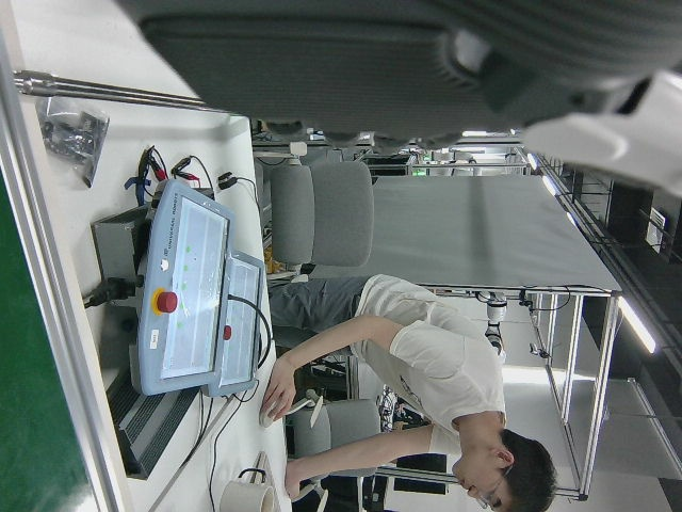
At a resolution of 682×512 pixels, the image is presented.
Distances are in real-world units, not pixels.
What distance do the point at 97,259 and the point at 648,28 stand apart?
702 millimetres

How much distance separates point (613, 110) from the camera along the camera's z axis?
0.083 m

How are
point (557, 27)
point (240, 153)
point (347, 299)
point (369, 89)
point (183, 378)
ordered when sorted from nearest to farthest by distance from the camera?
point (557, 27) → point (369, 89) → point (183, 378) → point (240, 153) → point (347, 299)

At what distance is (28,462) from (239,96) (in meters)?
0.255

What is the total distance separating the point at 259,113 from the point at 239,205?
3.419 feet

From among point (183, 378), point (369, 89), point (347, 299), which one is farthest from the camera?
point (347, 299)

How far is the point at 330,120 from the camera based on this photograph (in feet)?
0.337

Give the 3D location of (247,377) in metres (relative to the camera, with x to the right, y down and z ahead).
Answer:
(-0.193, 0.250, 1.002)

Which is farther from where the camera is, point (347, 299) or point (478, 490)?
point (347, 299)

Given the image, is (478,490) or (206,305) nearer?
(206,305)

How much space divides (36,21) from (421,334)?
1.042 meters

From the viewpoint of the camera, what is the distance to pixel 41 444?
26.3cm

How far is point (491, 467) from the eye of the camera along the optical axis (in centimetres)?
119.4

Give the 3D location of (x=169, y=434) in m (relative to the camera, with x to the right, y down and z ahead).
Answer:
(-0.261, 0.273, 0.744)

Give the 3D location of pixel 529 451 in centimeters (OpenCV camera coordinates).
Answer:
(45.4, 48.2, 120.0)

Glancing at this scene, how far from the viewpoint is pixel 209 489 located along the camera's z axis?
98.4cm

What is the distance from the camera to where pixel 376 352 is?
5.016ft

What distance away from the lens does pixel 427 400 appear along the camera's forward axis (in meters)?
1.322

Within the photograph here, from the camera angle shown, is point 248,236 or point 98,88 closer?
point 98,88

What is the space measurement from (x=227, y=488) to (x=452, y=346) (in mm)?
636

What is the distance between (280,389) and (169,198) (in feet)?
2.245

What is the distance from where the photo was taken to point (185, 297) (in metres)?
0.738

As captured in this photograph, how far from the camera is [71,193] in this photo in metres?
0.625
